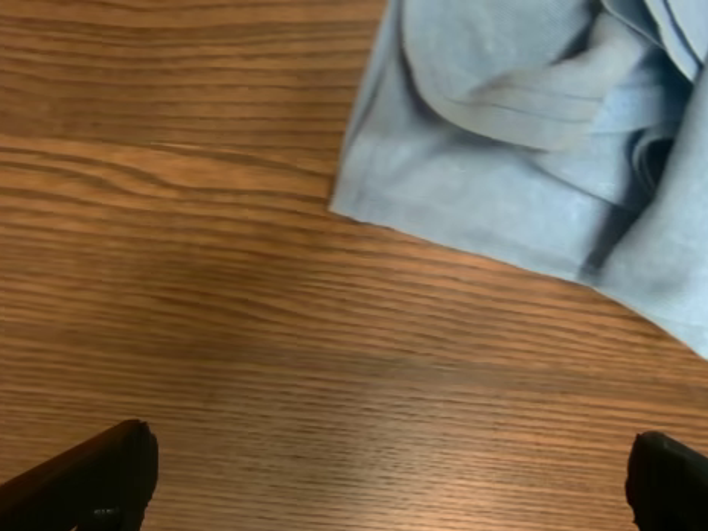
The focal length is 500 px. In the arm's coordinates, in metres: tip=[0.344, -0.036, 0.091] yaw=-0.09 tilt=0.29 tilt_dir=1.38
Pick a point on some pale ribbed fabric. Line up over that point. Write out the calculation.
Pale ribbed fabric: at (618, 143)
Where the gripper would land: (386, 319)
Gap right in the picture ≈ 0.085 m
Gap up in the picture ≈ 0.068 m
Picture right, in the arm's axes = (cos(yaw), sin(yaw)) = (cos(-0.09), sin(-0.09)) = (0.996, -0.090)
Picture up, in the arm's axes = (-sin(yaw), cos(yaw)) = (0.090, 0.996)
Move = gap right × picture right + gap up × picture up = 0.085 × (0.996, -0.090) + 0.068 × (0.090, 0.996) = (0.091, 0.060) m
Goal = tip + move = (0.344, -0.036) + (0.091, 0.060) = (0.435, 0.024) m
Distance to move = √(0.091² + 0.060²) = 0.109 m
Already lined up (within 0.02 m)? 0.109 ≥ 0.02, so no
